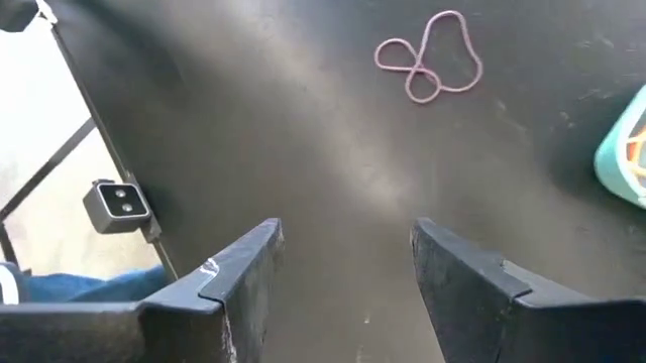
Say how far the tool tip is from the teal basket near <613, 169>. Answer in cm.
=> 18.2
